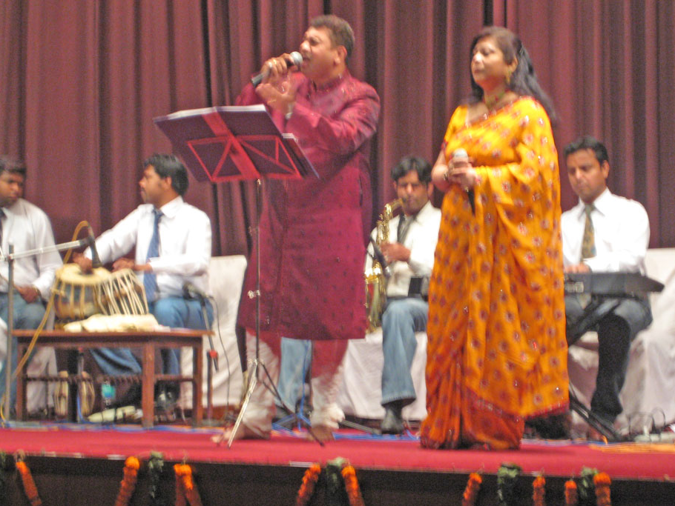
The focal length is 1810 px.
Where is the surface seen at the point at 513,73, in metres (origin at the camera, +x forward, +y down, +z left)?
(6.27, -0.62, -0.61)

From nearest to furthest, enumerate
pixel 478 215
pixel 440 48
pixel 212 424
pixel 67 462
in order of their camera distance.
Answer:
pixel 67 462 → pixel 478 215 → pixel 212 424 → pixel 440 48

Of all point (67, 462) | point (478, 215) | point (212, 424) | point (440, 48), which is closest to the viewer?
point (67, 462)

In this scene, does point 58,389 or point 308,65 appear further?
point 58,389

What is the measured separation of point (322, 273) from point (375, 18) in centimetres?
482

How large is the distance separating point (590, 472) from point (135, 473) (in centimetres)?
125

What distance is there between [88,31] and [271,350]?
5.98 meters

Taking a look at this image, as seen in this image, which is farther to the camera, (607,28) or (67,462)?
(607,28)

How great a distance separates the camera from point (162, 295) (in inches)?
396

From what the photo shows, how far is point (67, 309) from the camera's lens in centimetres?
939

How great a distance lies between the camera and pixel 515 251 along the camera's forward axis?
592 centimetres

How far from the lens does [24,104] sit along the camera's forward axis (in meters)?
12.7

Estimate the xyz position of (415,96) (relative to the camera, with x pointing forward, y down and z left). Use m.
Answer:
(10.76, -0.93, -0.47)

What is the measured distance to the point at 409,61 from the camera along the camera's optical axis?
1080 centimetres

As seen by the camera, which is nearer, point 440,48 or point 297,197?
point 297,197

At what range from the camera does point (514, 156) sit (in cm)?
610

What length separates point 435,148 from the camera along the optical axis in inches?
421

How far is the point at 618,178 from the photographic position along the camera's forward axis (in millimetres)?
9859

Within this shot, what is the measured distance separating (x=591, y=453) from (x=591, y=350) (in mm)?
2732

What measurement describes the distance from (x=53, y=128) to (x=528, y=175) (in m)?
6.99

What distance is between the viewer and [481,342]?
19.3ft

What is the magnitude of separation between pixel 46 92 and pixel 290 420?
4647 millimetres

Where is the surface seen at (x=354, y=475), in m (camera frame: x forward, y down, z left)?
(4.53, 0.56, -0.04)
